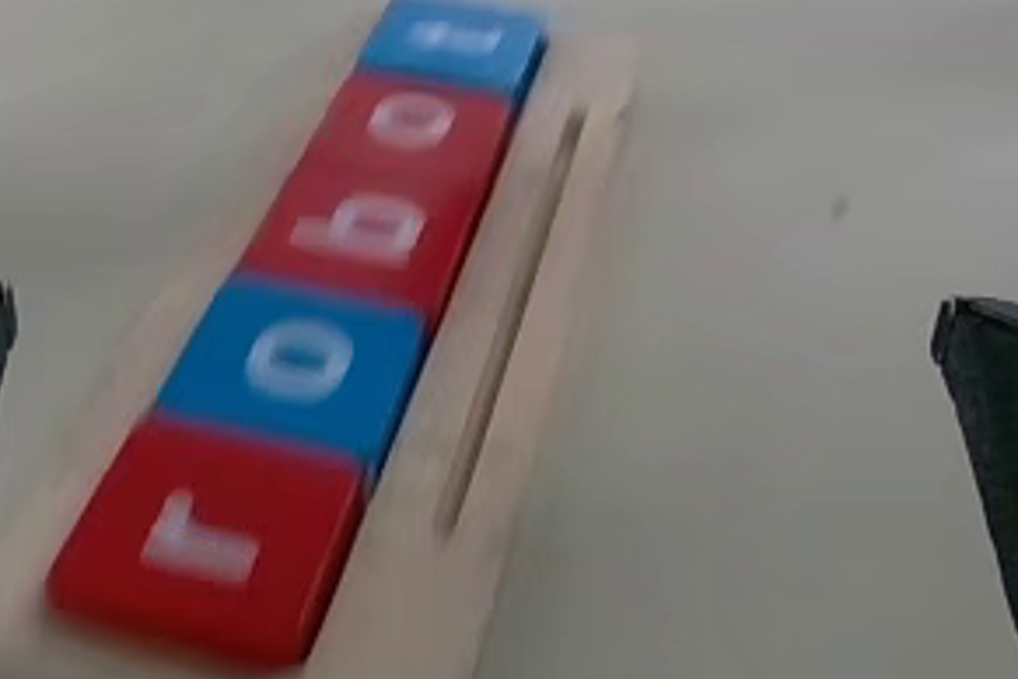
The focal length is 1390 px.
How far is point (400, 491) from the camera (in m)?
0.187
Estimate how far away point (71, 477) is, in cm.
19.9
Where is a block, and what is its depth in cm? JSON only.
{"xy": [208, 544], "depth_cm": 17.3}
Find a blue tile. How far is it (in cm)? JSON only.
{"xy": [432, 36], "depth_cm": 27.5}
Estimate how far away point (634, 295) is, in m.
0.244
